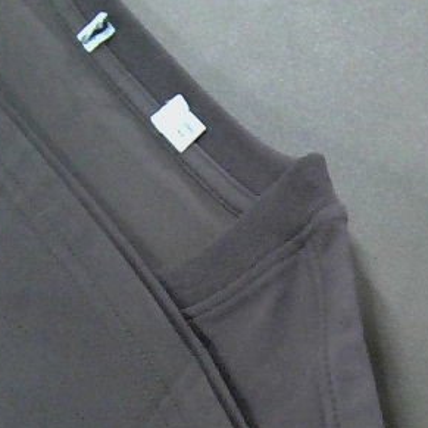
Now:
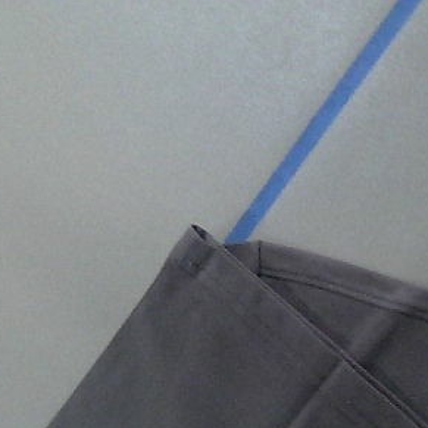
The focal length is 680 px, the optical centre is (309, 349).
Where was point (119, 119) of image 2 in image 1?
out of view
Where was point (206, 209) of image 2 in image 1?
out of view
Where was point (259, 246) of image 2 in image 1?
out of view
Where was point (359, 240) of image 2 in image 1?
out of view
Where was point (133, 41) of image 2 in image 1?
out of view
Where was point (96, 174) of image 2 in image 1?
out of view
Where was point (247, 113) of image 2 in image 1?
out of view
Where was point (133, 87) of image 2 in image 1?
out of view
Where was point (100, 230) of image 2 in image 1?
out of view
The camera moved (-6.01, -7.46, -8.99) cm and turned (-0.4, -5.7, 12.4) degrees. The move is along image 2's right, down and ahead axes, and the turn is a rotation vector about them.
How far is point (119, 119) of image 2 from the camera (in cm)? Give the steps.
Match in image 1: out of view, so can't triangulate
Depth ≈ 38.1 cm
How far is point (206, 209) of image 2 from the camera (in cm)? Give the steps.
Match in image 1: out of view, so can't triangulate
Depth ≈ 36.0 cm
